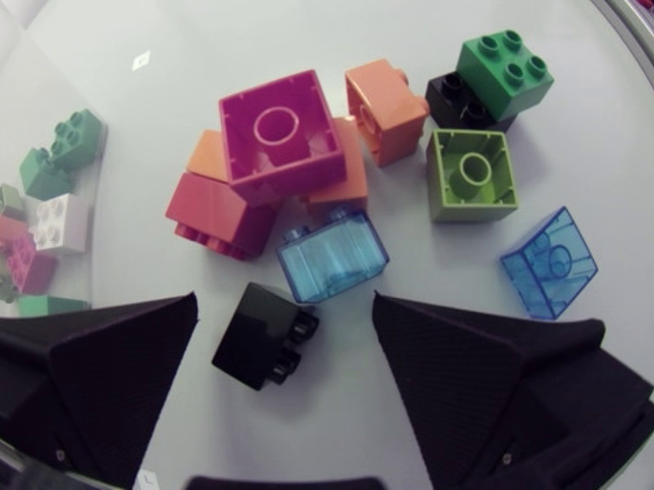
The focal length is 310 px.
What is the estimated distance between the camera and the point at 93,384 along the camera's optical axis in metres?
0.043

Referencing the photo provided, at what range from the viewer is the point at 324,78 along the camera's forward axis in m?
0.143

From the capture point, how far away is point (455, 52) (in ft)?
0.453

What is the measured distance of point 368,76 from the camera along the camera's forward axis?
105mm

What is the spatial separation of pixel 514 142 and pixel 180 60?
20.5 centimetres

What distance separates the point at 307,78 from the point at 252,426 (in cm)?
13.6

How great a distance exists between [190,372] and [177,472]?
6.2cm

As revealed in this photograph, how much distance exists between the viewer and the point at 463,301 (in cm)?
11.7

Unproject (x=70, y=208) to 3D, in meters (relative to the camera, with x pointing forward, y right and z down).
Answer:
(0.123, -0.137, -0.017)

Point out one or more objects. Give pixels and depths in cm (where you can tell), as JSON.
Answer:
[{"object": "lime brick", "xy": [472, 174], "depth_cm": 11.4}, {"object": "dark green brick", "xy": [504, 71], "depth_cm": 9.0}, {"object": "magenta brick", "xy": [277, 138]}, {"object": "black duplo brick", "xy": [267, 335], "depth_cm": 9.2}, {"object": "orange brick", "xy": [386, 108], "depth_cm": 10.2}, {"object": "translucent blue brick", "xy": [331, 257], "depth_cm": 9.6}]

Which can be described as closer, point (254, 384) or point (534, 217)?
point (254, 384)

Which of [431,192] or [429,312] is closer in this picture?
[429,312]

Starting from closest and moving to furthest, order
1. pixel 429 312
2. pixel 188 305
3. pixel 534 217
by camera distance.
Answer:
pixel 429 312, pixel 188 305, pixel 534 217

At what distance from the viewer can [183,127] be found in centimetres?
14.8

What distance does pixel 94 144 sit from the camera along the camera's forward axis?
0.473 feet

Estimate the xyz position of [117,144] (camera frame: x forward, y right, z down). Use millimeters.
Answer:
(153, -129, -62)

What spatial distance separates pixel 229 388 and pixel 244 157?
3.82 inches

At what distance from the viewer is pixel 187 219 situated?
0.335 feet
